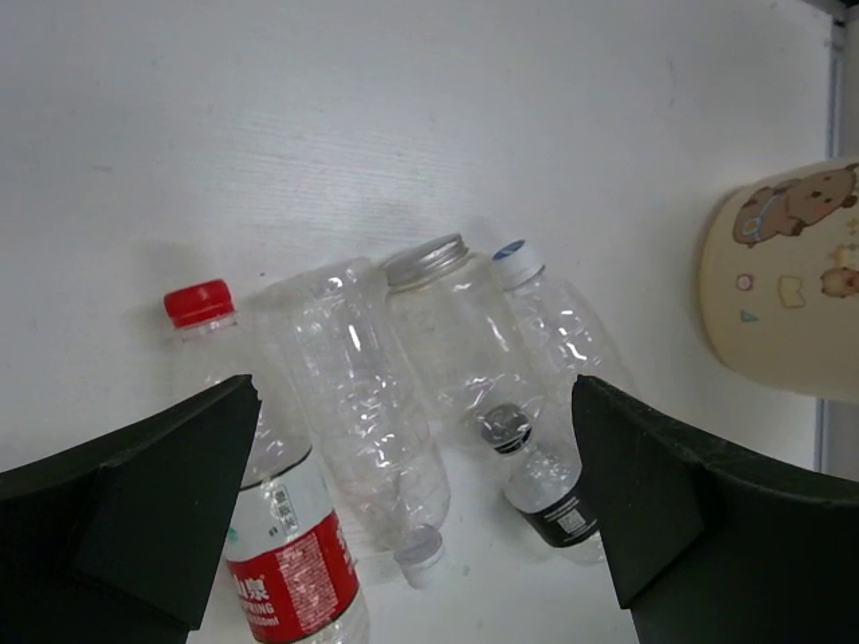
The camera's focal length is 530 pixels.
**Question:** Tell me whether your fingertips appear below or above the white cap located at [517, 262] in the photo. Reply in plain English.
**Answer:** The fingertips appear below the white cap located at [517, 262] in the photo.

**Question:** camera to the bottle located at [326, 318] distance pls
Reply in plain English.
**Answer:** I'd say 33.4 centimetres.

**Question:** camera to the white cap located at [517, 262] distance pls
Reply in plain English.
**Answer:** I'd say 34.8 centimetres.

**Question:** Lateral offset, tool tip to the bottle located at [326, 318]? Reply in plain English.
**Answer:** It's 6.1 centimetres to the left.

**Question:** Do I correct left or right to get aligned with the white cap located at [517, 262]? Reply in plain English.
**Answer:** Right!

